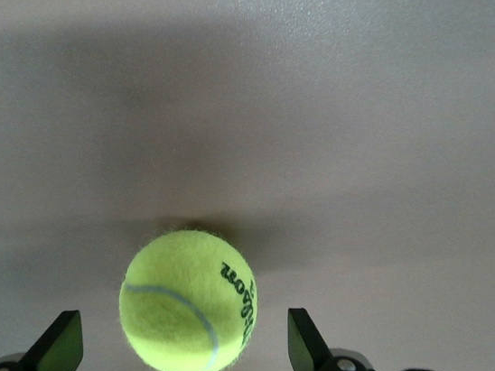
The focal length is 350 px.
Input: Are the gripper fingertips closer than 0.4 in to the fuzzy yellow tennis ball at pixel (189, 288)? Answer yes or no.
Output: no
